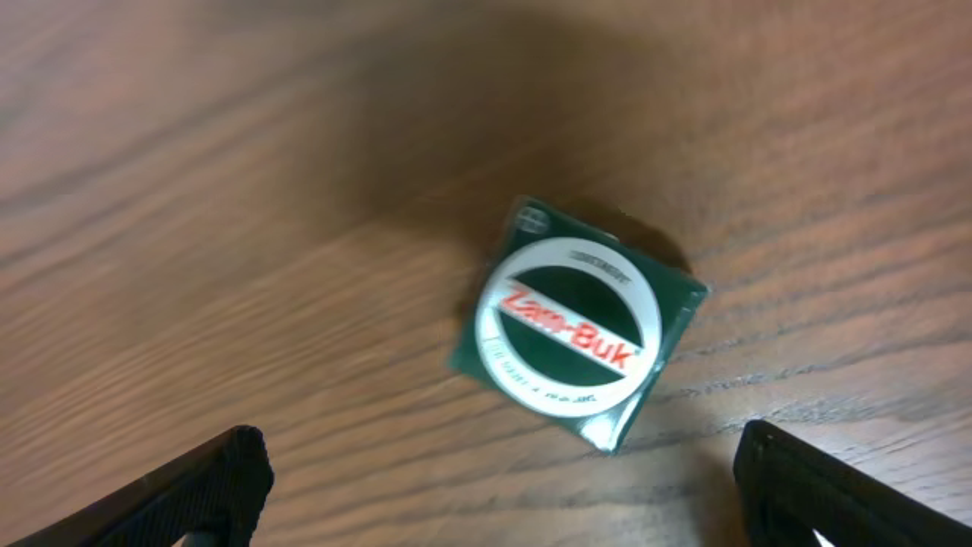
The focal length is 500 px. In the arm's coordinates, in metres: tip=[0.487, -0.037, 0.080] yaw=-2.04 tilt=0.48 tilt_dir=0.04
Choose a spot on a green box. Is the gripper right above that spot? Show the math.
Green box: pixel (574, 325)
Where the gripper would land: (533, 375)
Gap right in the picture ≈ 0.013 m
Gap up in the picture ≈ 0.017 m
Picture right, in the arm's axes = (cos(yaw), sin(yaw)) = (cos(-2.04), sin(-2.04)) = (-0.452, -0.892)
Picture up, in the arm's axes = (-sin(yaw), cos(yaw)) = (0.892, -0.452)
Move = gap right · picture right + gap up · picture up = 0.013 · (-0.452, -0.892) + 0.017 · (0.892, -0.452) = (0.009, -0.019) m
Target = tip + move = (0.487, -0.037) + (0.009, -0.019) = (0.496, -0.056) m
Distance to move = √(0.009² + (-0.019)²) = 0.021 m
Lined up (within 0.02 m)? 0.021 ≥ 0.02, so no
